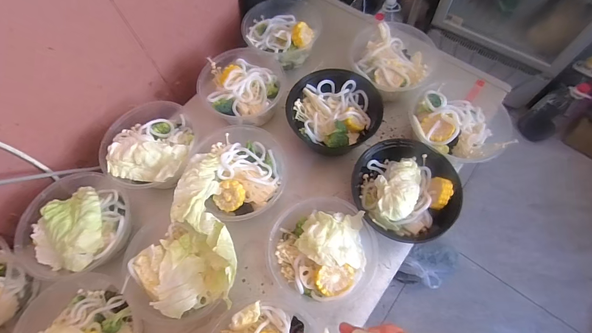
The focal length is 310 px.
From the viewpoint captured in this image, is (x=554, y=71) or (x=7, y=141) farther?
(x=554, y=71)

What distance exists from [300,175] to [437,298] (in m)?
1.038

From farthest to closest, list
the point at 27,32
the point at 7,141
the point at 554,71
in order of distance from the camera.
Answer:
the point at 554,71, the point at 7,141, the point at 27,32

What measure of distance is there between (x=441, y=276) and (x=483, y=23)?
4.194ft

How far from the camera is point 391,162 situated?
0.527 m

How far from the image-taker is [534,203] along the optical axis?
4.472ft

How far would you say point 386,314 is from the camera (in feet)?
4.311

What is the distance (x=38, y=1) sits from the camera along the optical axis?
1.413 feet

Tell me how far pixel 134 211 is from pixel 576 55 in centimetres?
179.7

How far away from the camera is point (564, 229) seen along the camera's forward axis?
1.297 meters

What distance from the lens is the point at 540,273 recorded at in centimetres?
129.0

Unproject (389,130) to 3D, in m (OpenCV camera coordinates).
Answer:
(0.188, -0.073, 0.616)

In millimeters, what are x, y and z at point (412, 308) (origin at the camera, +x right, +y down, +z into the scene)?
(497, 603, 1306)

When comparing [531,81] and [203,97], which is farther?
[531,81]

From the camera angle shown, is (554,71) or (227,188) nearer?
(227,188)

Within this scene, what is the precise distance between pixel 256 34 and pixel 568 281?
153.8 centimetres

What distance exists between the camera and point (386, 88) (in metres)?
0.586

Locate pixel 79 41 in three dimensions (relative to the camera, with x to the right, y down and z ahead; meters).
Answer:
(-0.340, -0.196, 0.494)

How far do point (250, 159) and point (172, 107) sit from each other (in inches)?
8.04

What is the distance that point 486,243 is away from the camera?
1420 mm

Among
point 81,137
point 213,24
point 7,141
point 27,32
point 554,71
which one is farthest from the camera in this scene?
point 554,71

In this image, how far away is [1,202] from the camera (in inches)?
21.42

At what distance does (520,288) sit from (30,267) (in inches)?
65.06
